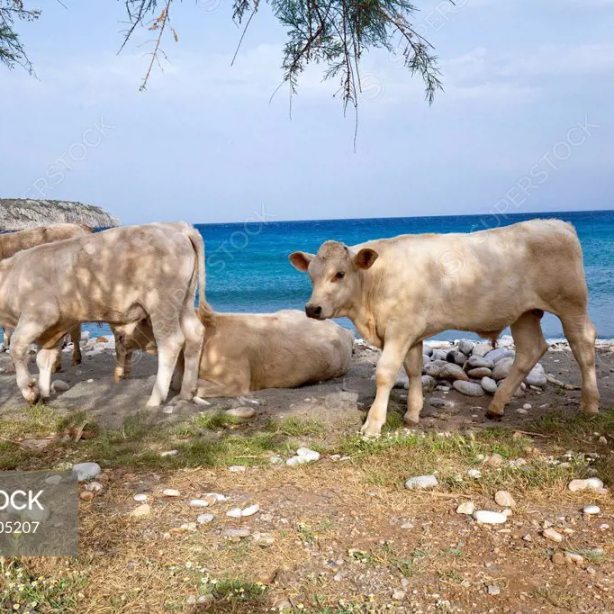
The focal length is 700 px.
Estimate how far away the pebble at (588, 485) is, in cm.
495.7
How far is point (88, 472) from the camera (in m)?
5.504
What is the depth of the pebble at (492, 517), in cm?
453.5
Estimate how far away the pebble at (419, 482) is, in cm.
514.1
